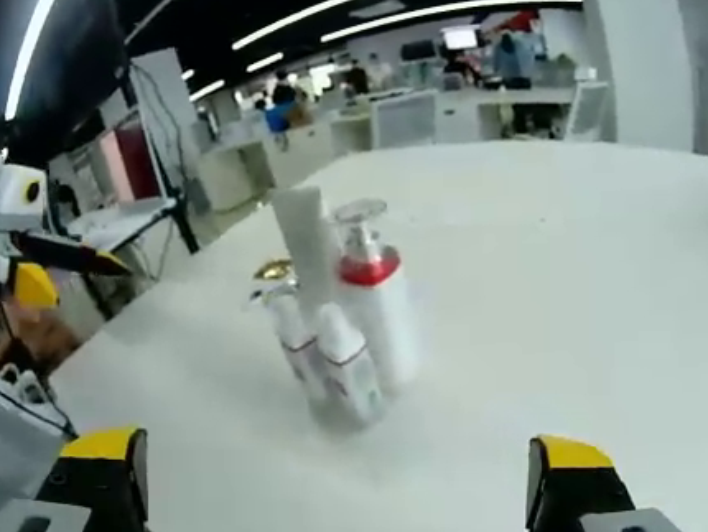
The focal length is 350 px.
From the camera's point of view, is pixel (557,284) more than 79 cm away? no
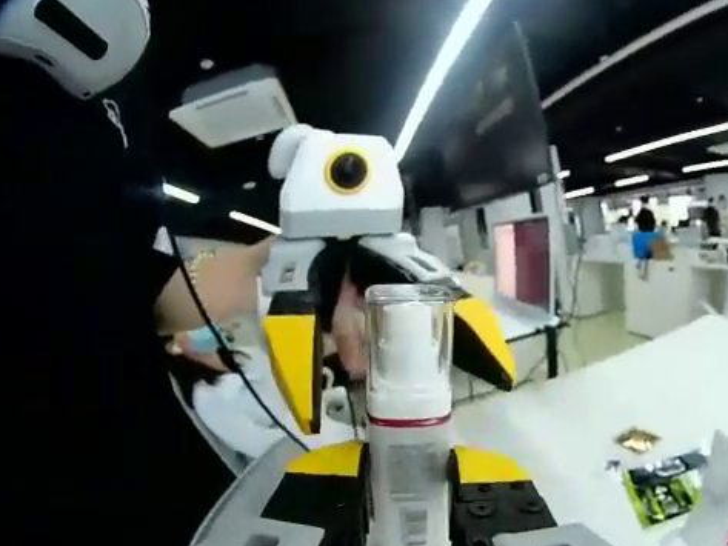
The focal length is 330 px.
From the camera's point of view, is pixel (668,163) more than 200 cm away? yes
